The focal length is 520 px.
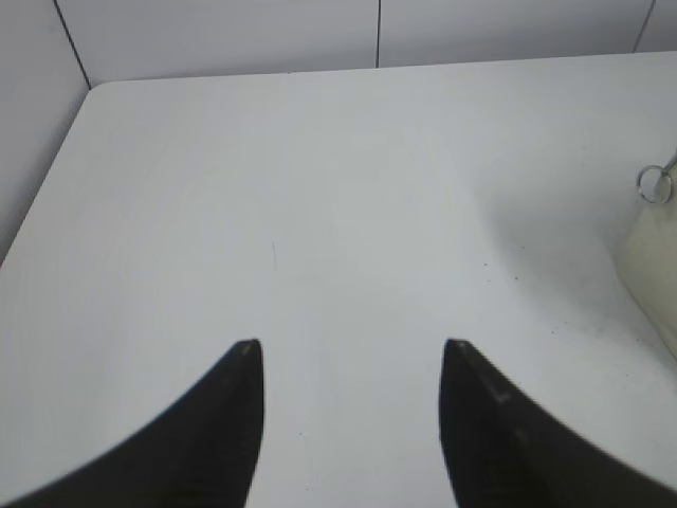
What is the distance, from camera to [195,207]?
517 mm

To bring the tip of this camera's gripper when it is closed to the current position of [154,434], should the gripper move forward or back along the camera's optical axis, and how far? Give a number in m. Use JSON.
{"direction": "back", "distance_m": 0.041}

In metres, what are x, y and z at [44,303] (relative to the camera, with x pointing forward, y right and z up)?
(0.441, -0.246, -0.056)

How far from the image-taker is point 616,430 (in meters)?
0.36

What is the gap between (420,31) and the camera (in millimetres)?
714

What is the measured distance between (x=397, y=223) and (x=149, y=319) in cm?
23.6

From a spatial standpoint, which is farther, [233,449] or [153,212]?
[153,212]

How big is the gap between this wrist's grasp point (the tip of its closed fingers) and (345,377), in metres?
0.28

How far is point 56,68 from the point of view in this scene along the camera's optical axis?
2.047 feet

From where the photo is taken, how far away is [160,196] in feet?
1.74

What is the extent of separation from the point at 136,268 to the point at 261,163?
0.17 m

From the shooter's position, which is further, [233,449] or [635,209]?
[635,209]

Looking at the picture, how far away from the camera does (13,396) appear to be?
38.4cm

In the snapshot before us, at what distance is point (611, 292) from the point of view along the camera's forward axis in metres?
0.44

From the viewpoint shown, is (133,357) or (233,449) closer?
(233,449)

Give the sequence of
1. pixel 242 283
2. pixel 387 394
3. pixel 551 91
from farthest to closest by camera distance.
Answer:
pixel 551 91 → pixel 242 283 → pixel 387 394

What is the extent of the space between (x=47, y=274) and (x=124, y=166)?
151mm

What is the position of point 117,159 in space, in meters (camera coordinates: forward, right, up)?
(0.573, -0.241, 0.085)

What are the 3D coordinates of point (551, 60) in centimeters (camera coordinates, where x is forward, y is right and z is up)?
(69.7, 28.3, 23.4)

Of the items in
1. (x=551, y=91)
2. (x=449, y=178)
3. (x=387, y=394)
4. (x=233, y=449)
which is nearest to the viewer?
(x=233, y=449)

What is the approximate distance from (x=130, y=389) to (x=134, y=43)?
0.48 m

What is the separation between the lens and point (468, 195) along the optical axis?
52.3 cm

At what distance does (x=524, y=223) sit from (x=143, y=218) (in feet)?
1.20

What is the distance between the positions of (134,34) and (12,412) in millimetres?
482

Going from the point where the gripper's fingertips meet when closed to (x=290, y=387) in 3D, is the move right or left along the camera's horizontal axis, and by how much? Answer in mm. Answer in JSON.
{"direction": "left", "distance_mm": 38}

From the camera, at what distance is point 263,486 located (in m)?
0.34

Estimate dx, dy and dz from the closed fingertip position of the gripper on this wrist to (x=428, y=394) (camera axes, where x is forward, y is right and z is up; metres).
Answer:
(0.257, 0.063, -0.082)
